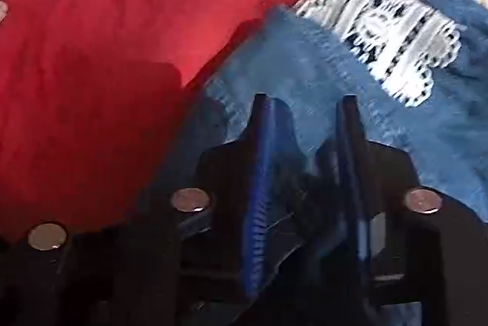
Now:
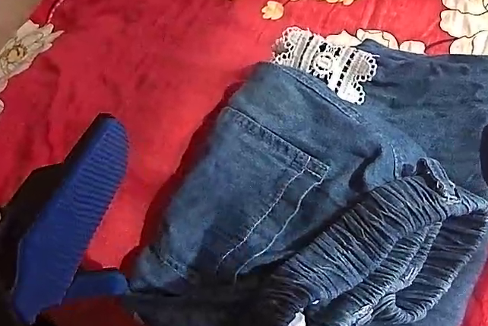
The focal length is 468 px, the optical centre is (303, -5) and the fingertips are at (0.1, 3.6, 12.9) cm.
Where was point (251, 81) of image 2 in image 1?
[254, 37]
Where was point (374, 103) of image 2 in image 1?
[443, 104]
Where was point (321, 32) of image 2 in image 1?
out of view
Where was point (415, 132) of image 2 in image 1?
out of view
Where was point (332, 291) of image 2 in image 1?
out of view
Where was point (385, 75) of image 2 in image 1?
[469, 63]
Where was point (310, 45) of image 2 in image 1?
out of view
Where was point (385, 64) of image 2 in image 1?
[472, 43]
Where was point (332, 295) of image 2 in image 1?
out of view
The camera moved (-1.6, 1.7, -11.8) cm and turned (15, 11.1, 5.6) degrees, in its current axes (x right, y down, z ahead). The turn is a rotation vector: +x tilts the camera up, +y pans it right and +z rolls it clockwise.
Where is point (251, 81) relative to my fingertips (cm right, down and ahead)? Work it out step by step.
Match in image 1: (254, 37)
Lens distortion: small
With the camera's turn undone = (254, 37) rotated by (-15, -11.1, -5.6) degrees = (164, 181)
Shift in y = 181 - 81 = 100 px
Pixels from centre = 181 - (-5) = 186 px
Depth = (focal length * move down - pixels from centre * move ahead) / shift = (468 * 1.7 - 186 * (-11.8)) / 100 = (795.6 - (-2194.8)) / 100 = 2990.4 / 100 = 29.9 cm
Right of the camera = (x - centre x) * depth / focal length = (251 - 303) * 29.9 / 468 = -3.3 cm
Down from the camera = (y - centre y) * depth / focal length = (81 - (-5)) * 29.9 / 468 = 5.5 cm
From the fingertips = (right, down, depth) - fingertips = (-3.3, 5.5, 29.9) - (0.1, 3.6, 12.9) = (-3.4, 1.9, 17.0) cm
Would the fingertips close on that exact spot? no
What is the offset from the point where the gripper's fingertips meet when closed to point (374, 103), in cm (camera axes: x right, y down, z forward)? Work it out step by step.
Match in image 1: (443, 104)
Lens distortion: small
With the camera's turn undone = (443, 104) rotated by (-15, -11.1, -5.6) degrees = (373, 226)
Shift in y = 226 - 103 = 123 px
Pixels from centre = 226 - (-5) = 231 px
Depth = (focal length * move down - pixels from centre * move ahead) / shift = (468 * 1.7 - 231 * (-11.8)) / 123 = (795.6 - (-2725.8)) / 123 = 3521.4 / 123 = 28.6 cm
Right of the camera ~ 4.5 cm
Down from the camera ~ 6.8 cm
From the fingertips = (right, down, depth) - fingertips = (4.5, 6.8, 28.6) - (0.1, 3.6, 12.9) = (4.4, 3.2, 15.7) cm
Would the fingertips close on that exact spot? no
